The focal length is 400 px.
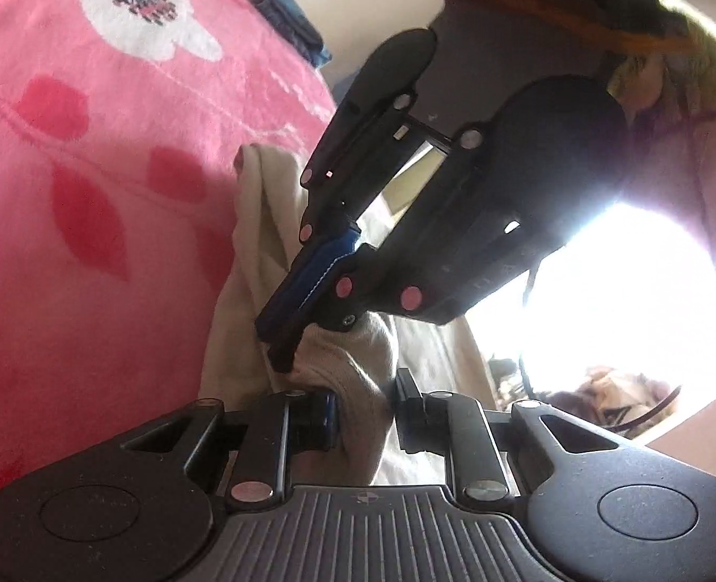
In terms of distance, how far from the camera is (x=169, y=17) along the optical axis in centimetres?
27.8

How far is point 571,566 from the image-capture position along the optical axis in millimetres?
40

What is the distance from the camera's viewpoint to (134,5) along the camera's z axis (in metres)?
0.230

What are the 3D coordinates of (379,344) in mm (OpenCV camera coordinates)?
(7, 18, 134)

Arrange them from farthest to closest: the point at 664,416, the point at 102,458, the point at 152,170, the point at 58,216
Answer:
the point at 664,416 > the point at 152,170 > the point at 58,216 > the point at 102,458

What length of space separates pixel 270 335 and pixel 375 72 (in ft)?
0.345

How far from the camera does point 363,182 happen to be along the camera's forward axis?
13.2cm

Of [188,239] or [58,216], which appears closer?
[58,216]

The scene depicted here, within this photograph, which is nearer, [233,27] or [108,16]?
[108,16]

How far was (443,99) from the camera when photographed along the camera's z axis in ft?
0.360

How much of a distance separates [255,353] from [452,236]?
10.3 cm

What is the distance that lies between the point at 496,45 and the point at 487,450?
0.362 feet

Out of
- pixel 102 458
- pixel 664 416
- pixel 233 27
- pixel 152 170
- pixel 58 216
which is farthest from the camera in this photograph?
pixel 664 416

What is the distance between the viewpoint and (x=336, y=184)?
133 millimetres

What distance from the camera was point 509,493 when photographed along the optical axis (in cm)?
6.2

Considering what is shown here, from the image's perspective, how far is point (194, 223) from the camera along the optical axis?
193 millimetres

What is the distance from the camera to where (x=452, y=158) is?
9.7cm

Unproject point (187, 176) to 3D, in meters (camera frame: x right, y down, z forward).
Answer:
(-0.098, -0.065, 0.206)

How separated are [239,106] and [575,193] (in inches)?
12.35

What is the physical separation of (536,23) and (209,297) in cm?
16.9

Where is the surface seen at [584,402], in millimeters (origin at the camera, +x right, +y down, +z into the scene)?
(930, 463, 1399)

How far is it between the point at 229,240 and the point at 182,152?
64 mm

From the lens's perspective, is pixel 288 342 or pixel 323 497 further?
pixel 288 342
